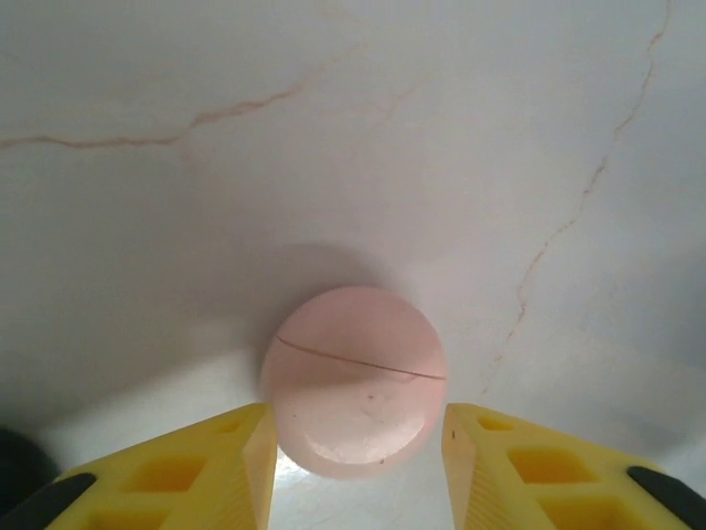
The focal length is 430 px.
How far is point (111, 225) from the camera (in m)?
0.095
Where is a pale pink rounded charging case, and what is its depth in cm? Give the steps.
Pixel: (354, 369)
Opposite edges: (330, 292), (382, 471)
Size in pixels = √((382 − 330)² + (471 − 292)²) = 186 px
True size ≈ 4.5 cm
Distance from the camera = focal length × true size ÷ size in pixels = 430 × 4.5 ÷ 186 = 10.4 cm
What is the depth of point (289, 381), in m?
0.098
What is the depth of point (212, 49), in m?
0.099
